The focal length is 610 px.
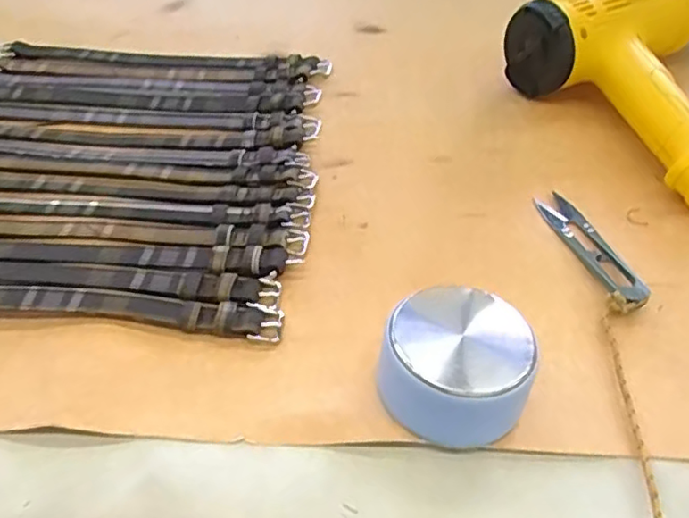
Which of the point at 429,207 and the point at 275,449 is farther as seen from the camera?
the point at 429,207

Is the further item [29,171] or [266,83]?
[266,83]

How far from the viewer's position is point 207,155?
0.448 m

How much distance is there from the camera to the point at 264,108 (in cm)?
47.5

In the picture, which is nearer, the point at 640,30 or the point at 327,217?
the point at 327,217

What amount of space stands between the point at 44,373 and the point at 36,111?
261mm

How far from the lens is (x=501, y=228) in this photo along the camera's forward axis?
39.1cm

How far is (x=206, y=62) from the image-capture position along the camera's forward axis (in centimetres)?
53.6

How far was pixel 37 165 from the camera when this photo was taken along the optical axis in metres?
0.443

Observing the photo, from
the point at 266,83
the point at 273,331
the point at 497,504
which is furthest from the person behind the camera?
the point at 266,83

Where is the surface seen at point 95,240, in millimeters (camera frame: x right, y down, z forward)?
(-157, -11, 384)

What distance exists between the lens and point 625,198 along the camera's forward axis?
0.407 m

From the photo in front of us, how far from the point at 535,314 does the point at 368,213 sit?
127 mm

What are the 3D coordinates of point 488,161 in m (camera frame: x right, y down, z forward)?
(0.102, -0.069, 0.433)

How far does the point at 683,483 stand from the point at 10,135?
49.4 cm

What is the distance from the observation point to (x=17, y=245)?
382 millimetres

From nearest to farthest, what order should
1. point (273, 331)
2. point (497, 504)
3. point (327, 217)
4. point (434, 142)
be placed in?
point (497, 504)
point (273, 331)
point (327, 217)
point (434, 142)

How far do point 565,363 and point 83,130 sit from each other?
0.383 meters

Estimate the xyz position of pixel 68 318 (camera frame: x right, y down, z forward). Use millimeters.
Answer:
(-154, 33, 340)

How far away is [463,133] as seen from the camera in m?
0.456

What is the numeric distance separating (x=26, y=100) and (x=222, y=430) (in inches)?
13.85

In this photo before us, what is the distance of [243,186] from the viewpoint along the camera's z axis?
0.419 meters

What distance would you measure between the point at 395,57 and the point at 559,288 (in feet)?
0.903
